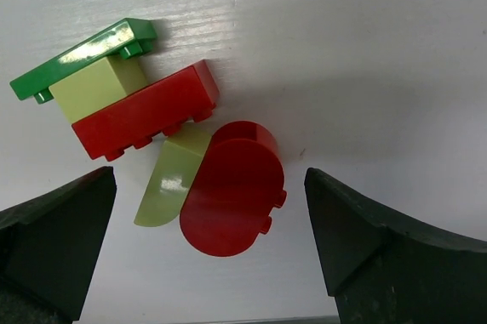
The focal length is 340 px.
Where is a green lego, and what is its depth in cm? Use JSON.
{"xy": [128, 38], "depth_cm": 13.7}
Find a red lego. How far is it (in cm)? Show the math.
Position in the image: (186, 94)
Opposite edges: (137, 91), (158, 133)
Size in the image = √((158 - 137)² + (133 - 91)²) = 47 px
True size ≈ 2.0 cm
Distance = focal length · true size / size in the image = 340 · 2.0 / 47 = 14.5 cm
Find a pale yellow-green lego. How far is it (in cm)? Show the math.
Position in the image: (113, 77)
Opposite edges: (59, 105), (138, 64)
Size in the image = √((138 - 59)² + (105 - 64)²) = 89 px
True size ≈ 4.0 cm
Distance = focal length · true size / size in the image = 340 · 4.0 / 89 = 15.3 cm
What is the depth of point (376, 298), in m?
0.082
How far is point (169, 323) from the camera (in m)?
0.219
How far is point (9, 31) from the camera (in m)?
0.173
